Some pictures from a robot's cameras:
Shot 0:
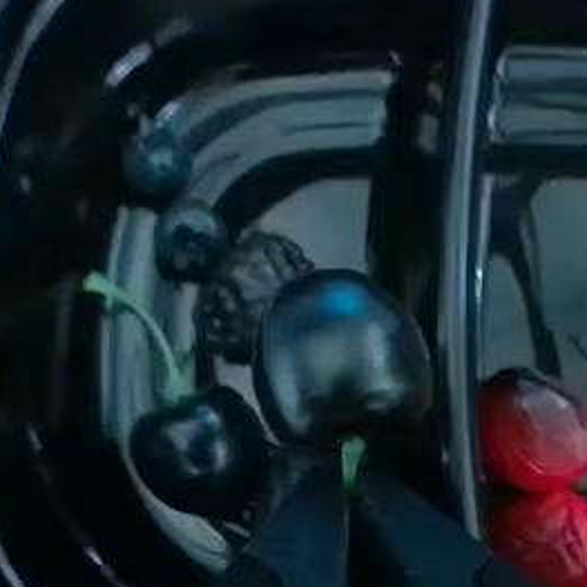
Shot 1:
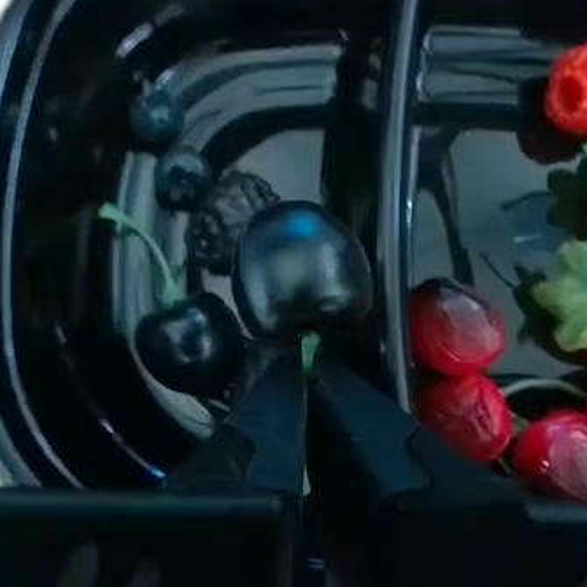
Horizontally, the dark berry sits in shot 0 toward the left.
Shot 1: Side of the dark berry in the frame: left.
